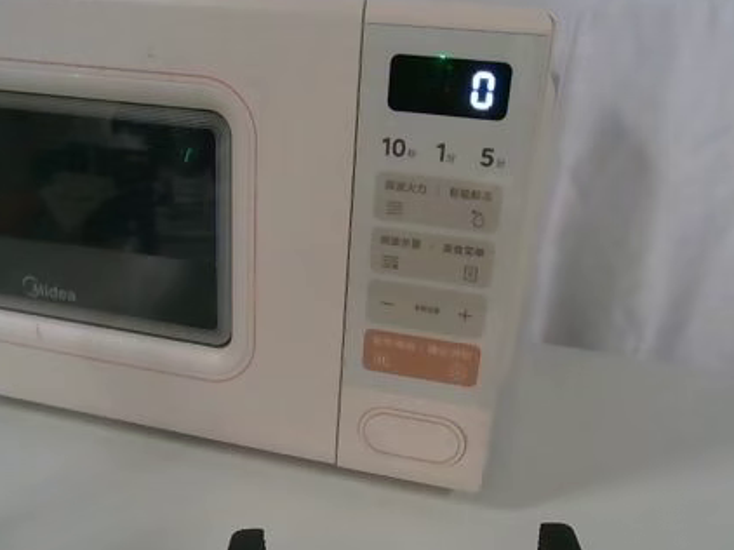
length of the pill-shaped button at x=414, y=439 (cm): 5.5
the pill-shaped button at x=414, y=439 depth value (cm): 36.4
